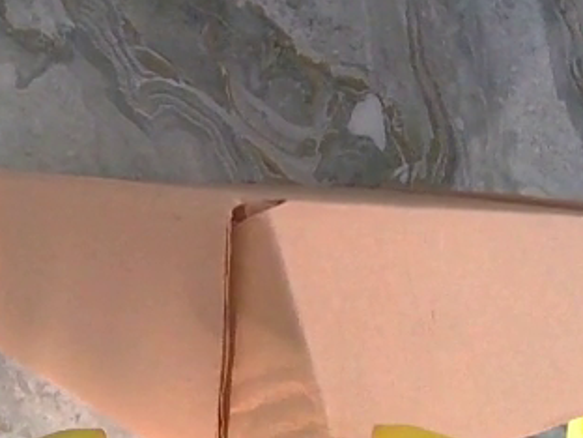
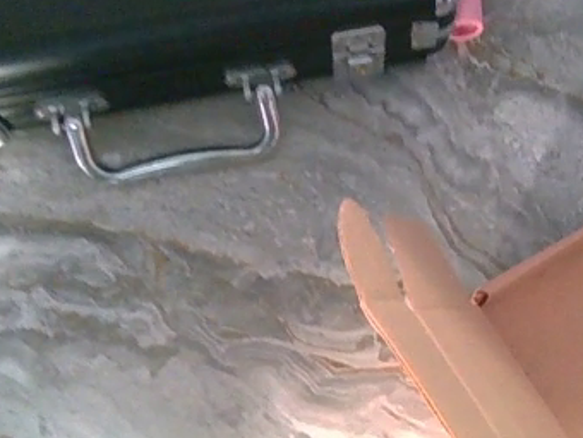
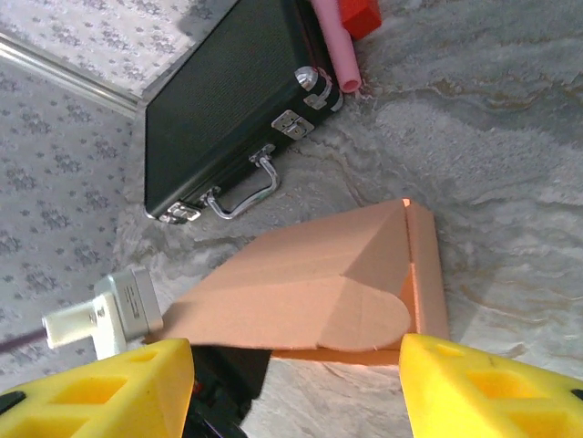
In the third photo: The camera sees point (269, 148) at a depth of 384 mm.
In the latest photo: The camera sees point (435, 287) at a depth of 242 mm.
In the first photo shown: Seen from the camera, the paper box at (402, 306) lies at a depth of 121 mm.
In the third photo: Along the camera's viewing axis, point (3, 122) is 630 mm out.
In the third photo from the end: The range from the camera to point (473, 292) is 136 mm.
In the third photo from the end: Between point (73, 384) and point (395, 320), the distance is 66 mm.
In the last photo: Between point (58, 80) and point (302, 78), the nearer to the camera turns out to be point (302, 78).
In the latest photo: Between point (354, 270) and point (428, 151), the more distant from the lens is point (428, 151).
